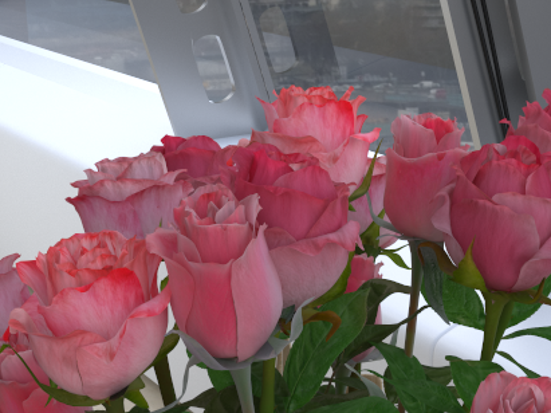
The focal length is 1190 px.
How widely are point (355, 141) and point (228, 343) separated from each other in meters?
0.13

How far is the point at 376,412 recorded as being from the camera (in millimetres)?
489

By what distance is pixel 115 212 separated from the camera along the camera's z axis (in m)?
0.56

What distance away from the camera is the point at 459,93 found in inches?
112

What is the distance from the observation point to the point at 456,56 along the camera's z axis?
224cm

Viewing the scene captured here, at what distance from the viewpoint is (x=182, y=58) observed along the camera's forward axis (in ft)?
11.9

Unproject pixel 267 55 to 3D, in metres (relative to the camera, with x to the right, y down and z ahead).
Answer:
(-0.02, -0.46, 3.64)

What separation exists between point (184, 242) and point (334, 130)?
0.12m

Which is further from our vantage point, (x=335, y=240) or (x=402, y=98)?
(x=402, y=98)

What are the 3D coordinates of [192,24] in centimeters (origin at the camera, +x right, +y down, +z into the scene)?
(-25, -55, 363)

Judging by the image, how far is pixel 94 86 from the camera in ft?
15.6

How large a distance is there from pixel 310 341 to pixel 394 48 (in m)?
2.55

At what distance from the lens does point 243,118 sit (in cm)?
380

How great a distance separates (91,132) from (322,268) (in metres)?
3.79

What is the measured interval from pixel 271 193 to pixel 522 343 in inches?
74.4

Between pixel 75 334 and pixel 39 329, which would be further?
pixel 39 329

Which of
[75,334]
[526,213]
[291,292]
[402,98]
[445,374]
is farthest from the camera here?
[402,98]

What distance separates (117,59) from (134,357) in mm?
4427

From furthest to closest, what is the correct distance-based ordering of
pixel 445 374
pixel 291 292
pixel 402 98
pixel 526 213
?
pixel 402 98 > pixel 445 374 > pixel 526 213 > pixel 291 292

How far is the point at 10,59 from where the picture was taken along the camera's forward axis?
5.51 meters

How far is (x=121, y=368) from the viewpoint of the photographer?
17.0 inches

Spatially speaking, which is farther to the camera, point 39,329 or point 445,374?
point 445,374

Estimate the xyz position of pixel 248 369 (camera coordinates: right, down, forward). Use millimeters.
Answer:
(-10, 61, 451)
